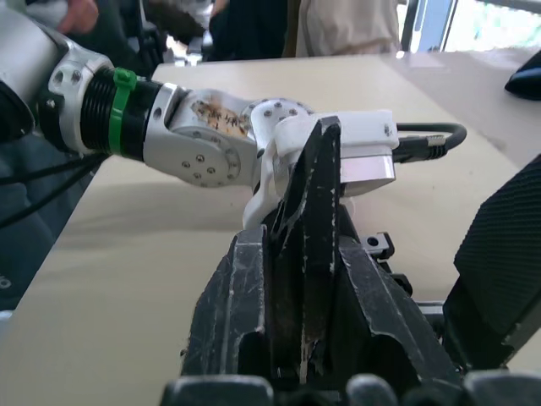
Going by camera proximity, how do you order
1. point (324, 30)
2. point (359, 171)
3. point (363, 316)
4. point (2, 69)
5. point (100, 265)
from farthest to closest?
1. point (324, 30)
2. point (100, 265)
3. point (2, 69)
4. point (359, 171)
5. point (363, 316)

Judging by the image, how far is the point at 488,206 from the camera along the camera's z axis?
77mm

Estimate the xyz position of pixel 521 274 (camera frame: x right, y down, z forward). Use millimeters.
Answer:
(53, 16, 71)

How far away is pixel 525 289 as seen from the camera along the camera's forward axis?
7.0 cm

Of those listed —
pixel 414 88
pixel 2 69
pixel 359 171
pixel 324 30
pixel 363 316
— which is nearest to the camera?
pixel 363 316

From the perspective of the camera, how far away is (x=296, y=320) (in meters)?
0.08

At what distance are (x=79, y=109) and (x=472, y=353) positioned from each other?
22.1cm

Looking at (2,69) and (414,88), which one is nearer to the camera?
(2,69)

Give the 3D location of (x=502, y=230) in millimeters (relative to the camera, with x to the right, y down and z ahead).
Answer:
(51, 7, 74)

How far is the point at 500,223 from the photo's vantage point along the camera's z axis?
75 mm

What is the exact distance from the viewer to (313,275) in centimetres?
7.1

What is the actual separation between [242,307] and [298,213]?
0.03 meters

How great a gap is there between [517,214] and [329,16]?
2.782 feet

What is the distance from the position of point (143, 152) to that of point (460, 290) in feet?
0.63

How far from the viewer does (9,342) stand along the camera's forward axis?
0.18 meters

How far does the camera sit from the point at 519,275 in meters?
0.07

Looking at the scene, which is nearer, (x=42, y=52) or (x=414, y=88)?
(x=42, y=52)

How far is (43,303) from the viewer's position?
0.651 ft

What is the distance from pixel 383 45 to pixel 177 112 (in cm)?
77.8

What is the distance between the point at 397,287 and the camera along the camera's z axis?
69mm

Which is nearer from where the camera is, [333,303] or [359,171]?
[333,303]

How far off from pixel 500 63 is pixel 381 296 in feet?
2.22

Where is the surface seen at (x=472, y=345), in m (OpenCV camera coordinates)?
(0.051, 0.037, 0.085)
